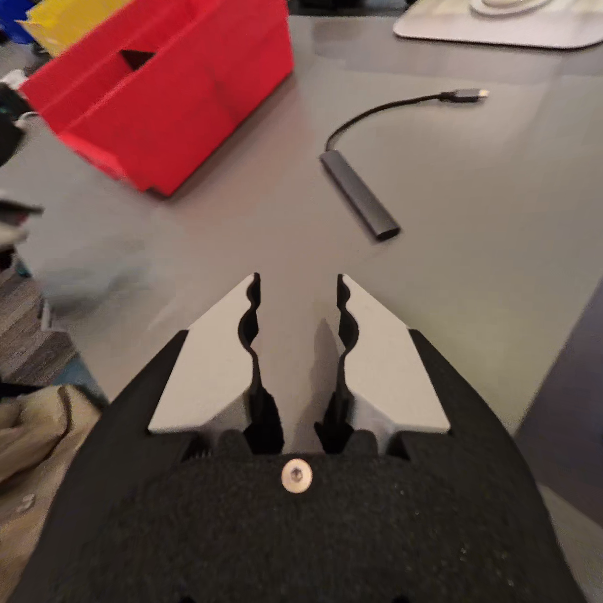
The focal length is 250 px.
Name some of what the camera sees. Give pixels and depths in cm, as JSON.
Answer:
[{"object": "grey desk", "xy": [489, 261], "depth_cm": 18.4}, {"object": "plug", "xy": [465, 94], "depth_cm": 24.9}, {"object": "dark slim hub", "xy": [360, 195], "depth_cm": 22.7}]

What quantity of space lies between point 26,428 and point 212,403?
32.4 centimetres

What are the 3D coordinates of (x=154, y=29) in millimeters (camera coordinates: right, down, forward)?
(-214, -397, 368)

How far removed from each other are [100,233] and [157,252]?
11.0 cm

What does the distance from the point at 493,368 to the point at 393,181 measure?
0.578 feet

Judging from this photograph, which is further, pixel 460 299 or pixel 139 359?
pixel 139 359

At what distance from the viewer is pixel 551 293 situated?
165 mm

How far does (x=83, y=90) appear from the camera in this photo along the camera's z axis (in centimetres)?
34.2

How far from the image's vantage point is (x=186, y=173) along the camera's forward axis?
31.5 centimetres

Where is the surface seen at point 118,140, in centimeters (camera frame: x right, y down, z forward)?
(-17.6, -15.5, 24.3)

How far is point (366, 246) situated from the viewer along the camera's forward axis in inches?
8.46

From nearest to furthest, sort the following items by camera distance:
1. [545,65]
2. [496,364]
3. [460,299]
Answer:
[496,364] → [460,299] → [545,65]

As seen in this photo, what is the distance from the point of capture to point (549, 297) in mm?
164

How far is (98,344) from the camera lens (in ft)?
0.798

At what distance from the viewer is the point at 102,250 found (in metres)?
0.304

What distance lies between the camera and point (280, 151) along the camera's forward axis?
0.297 meters

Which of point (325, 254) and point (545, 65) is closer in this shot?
point (325, 254)

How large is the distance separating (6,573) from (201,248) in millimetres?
286
